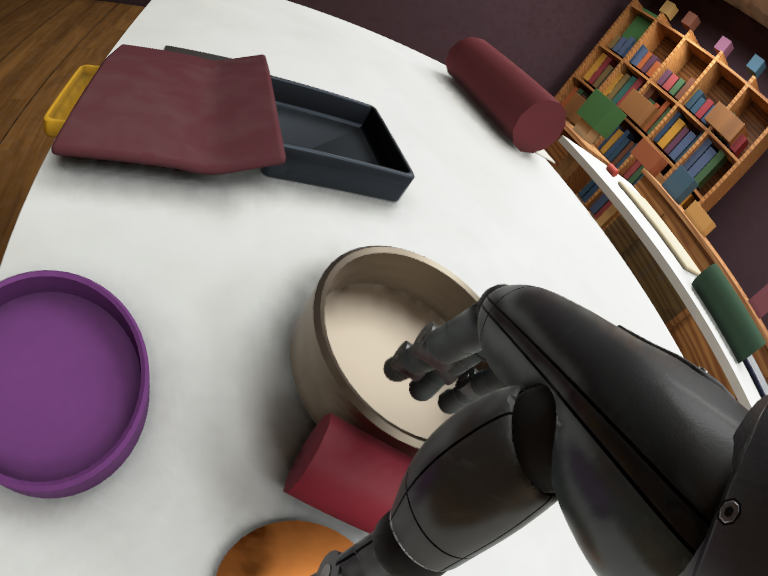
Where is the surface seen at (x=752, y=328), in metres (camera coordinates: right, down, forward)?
(1.503, 0.165, 1.125)

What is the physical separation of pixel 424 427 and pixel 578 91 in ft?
15.542

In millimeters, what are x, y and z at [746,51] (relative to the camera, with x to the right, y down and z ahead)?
(3815, -2489, 2391)

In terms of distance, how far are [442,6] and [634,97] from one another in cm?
209.3

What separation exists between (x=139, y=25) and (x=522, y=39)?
4202mm

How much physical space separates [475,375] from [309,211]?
0.253m

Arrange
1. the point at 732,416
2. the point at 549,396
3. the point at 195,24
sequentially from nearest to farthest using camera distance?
the point at 732,416 < the point at 549,396 < the point at 195,24

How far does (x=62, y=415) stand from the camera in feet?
0.547

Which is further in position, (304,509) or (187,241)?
(187,241)

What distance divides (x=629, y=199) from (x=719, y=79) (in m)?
2.722

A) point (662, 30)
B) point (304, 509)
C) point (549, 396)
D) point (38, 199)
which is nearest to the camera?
point (549, 396)

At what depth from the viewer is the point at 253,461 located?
0.219m

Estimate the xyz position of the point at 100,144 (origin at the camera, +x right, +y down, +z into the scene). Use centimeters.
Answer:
(-23.9, -12.1, 26.2)

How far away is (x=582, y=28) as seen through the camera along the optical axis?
137.24 inches

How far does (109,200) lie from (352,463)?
284mm

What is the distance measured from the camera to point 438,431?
9.6 cm

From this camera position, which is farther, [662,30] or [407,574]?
[662,30]

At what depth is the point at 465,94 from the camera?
1.154 metres

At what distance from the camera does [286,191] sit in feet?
1.304

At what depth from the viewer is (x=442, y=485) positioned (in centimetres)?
8.5

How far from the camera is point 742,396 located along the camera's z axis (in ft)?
3.323

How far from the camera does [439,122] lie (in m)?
0.803

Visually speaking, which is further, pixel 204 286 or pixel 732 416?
pixel 204 286
